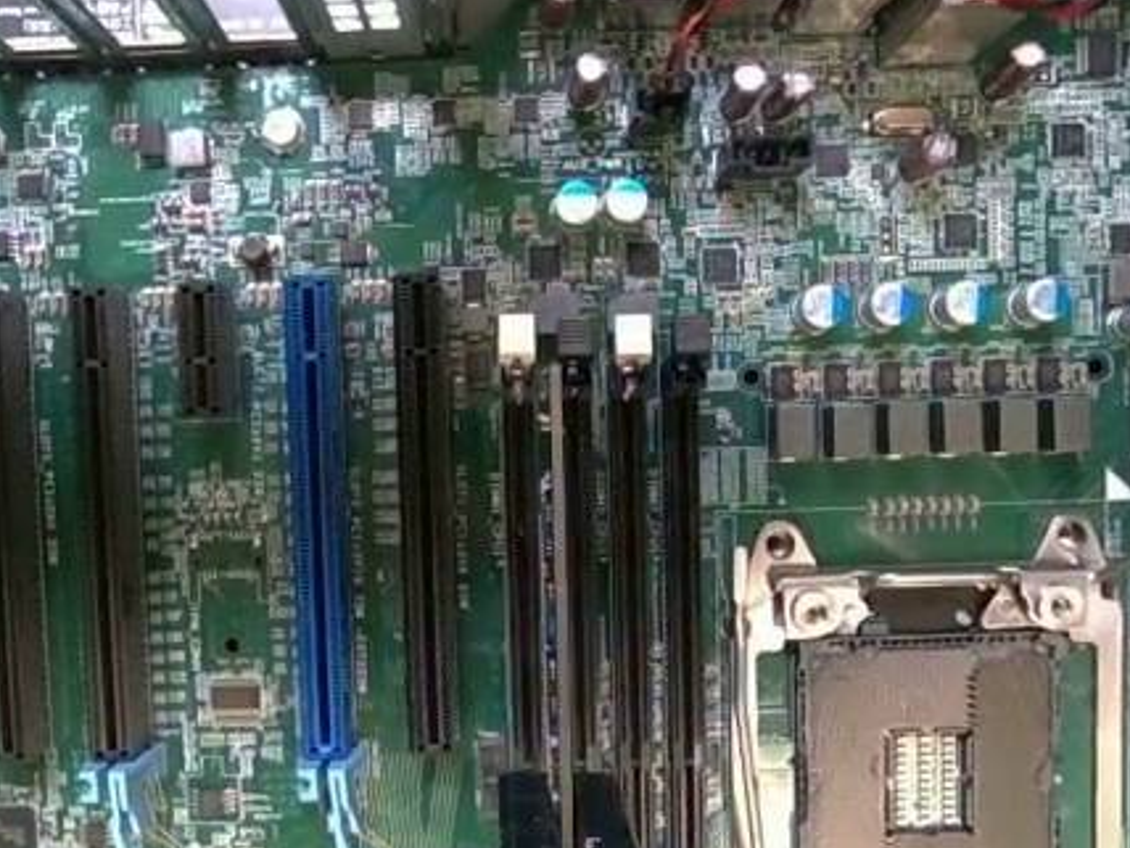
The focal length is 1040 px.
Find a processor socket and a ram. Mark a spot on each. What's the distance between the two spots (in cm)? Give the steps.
Processor socket: at (943, 756), depth ≈ 20.1 cm
Ram: at (561, 614), depth ≈ 19.4 cm
Gap across the image ≈ 8.0 cm
Depth gap = 20.1 - 19.4 = 0.7 cm
Total distance = √(gap across the image² + depth gap²) = √(8.0² + 0.7²) = 8.0 cm
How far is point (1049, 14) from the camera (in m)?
0.192
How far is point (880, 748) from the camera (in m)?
0.200
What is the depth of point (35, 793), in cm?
20.7
